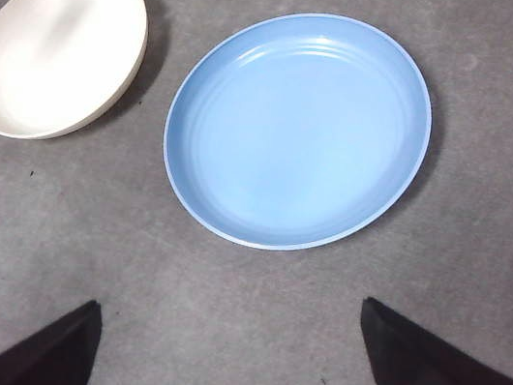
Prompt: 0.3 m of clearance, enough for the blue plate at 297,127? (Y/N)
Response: Y

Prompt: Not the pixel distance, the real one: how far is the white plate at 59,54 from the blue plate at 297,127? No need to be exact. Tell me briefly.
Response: The white plate at 59,54 and the blue plate at 297,127 are 0.27 m apart.

